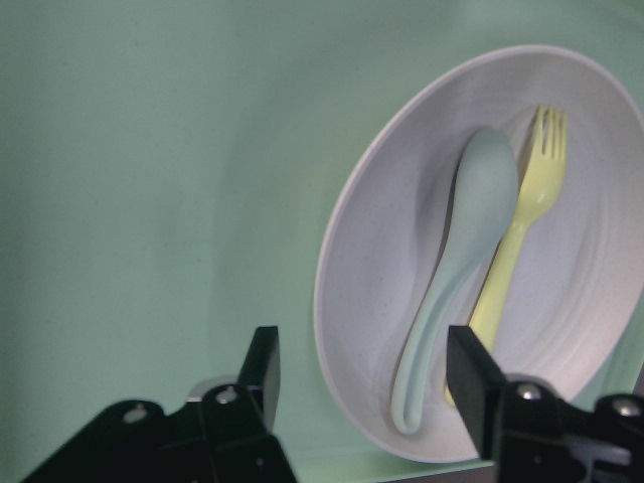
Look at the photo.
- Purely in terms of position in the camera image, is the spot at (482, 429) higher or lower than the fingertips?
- In the camera image, the spot at (482, 429) appears lower than the fingertips.
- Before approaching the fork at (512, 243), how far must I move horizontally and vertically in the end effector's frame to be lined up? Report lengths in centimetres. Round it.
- It's 8cm right and 2cm up in the gripper's frame.
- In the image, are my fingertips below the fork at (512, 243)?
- Yes.
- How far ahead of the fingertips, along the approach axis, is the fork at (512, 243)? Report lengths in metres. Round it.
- That'd be 0.08m.
